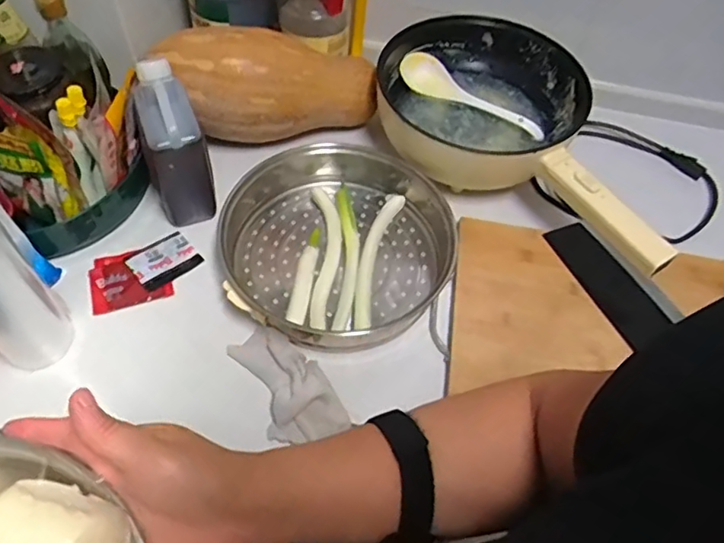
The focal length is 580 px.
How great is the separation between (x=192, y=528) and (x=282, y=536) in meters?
0.050

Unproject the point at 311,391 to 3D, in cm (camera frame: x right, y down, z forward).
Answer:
(-5.1, 12.1, 58.9)

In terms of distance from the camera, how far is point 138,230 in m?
0.728

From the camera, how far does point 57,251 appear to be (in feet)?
2.236

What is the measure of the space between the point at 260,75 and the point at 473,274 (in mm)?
361

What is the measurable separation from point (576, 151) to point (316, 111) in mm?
422

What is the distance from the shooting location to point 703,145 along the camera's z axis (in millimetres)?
937

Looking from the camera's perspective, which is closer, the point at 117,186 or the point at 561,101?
the point at 117,186

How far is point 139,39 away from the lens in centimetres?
74.2

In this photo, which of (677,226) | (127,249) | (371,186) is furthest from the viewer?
(677,226)

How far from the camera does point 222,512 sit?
12.42 inches

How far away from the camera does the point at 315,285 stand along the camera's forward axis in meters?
0.695

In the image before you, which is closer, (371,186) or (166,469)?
(166,469)

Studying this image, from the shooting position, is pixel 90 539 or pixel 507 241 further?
pixel 507 241

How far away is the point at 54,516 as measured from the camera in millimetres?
297

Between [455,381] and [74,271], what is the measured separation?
460 mm

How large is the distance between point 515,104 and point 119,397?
25.64 inches

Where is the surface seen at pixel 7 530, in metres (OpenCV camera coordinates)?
(-0.178, 0.130, 0.289)

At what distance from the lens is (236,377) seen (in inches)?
24.86

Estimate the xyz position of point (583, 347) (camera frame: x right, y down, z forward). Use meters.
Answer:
(0.242, 0.083, 0.649)

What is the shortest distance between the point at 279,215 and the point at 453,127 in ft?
0.893

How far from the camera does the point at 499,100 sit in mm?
821

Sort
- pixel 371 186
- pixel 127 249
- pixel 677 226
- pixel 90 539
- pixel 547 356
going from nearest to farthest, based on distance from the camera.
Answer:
pixel 90 539, pixel 547 356, pixel 127 249, pixel 371 186, pixel 677 226
